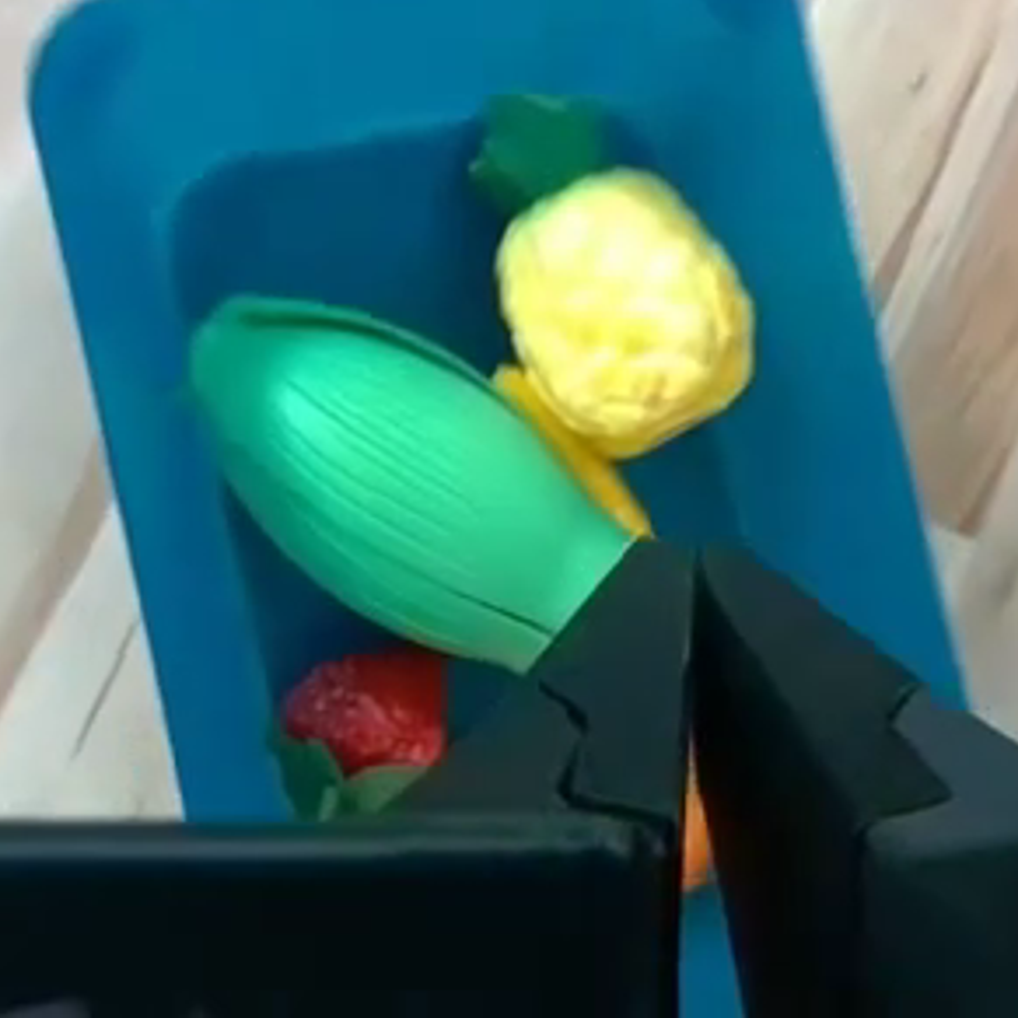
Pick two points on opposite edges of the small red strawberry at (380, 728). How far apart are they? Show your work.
Real size ~ 3.0 cm
Opposite edges: (277, 745), (443, 719)
Apparent size = sqrt((443 - 277)**2 + (745 - 719)**2) = 168 px
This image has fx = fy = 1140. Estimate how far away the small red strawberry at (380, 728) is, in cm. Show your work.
Distance = focal length * real size / apparent size = 1140 * 3.0 / 168 = 20.4 cm
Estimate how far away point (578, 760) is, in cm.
6.4
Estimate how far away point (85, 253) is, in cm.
17.8
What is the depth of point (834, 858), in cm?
6.3
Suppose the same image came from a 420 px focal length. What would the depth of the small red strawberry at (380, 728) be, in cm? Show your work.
Distance = focal length * real size / apparent size = 420 * 3.0 / 168 = 7.5 cm
